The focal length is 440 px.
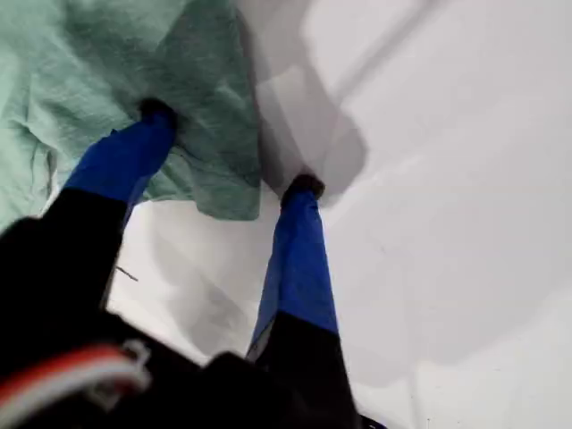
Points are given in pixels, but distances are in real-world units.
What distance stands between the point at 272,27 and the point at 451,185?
7.6 centimetres

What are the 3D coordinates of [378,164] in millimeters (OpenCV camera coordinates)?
(32, -17, 146)

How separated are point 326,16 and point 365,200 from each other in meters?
0.065

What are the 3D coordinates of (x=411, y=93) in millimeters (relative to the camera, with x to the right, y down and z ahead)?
(37, -35, 127)

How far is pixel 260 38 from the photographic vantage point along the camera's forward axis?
126 mm

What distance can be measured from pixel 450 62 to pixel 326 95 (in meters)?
0.035

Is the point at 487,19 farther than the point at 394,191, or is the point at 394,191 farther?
the point at 394,191

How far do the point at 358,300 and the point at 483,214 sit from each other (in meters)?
0.072

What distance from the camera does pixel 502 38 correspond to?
4.42 inches

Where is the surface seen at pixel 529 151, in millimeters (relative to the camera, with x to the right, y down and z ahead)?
(73, -19, 132)

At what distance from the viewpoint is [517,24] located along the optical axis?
0.359ft

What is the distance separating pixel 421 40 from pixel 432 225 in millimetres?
68

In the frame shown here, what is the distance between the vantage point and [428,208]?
0.154 m

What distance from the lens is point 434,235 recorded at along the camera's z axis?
16.2 centimetres

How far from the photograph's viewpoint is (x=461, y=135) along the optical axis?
133 millimetres

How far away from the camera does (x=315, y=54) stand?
12.5 centimetres

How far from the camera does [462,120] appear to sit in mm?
129

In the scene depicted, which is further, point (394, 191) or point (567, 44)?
point (394, 191)

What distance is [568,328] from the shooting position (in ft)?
0.595
